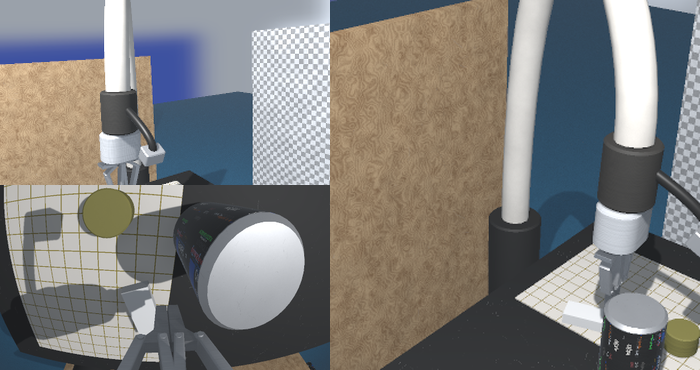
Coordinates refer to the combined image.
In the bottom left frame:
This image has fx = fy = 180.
* **the cylinder at <108, 213> to the can at <240, 262> straight line:** 11.3 cm
* **the surface at <35, 203> to the block at <140, 306> straight line:** 17.4 cm
* **the surface at <24, 188> to the surface at <42, 297> straight line:** 14.9 cm
* **the surface at <72, 293> to the surface at <99, 241> straight line:** 8.1 cm
* **the surface at <12, 291> to the surface at <117, 254> straight line:** 18.6 cm
* **the block at <140, 306> observed depth:** 19.8 cm
* **the can at <240, 262> depth value:** 7.9 cm
* **measured depth of the surface at <72, 293>:** 20.2 cm
